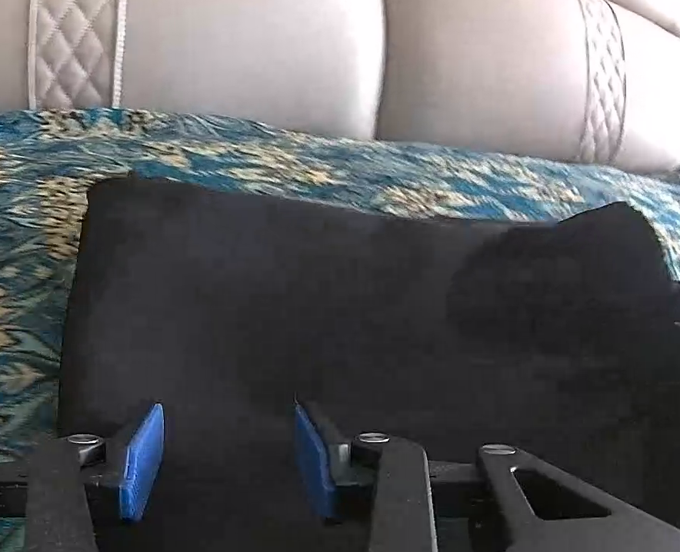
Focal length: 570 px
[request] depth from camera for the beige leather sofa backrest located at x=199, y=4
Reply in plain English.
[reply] The beige leather sofa backrest located at x=199, y=4 is at a depth of 19.8 in.
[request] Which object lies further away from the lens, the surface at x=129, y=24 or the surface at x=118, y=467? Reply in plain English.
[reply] Comparing the surface at x=129, y=24 with the surface at x=118, y=467, the object at greater depth is the surface at x=129, y=24.
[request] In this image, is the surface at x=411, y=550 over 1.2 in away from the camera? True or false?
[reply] True
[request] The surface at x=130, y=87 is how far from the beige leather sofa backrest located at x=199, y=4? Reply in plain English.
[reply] Taking depth into account, the beige leather sofa backrest located at x=199, y=4 and the surface at x=130, y=87 are 4.2 in apart.
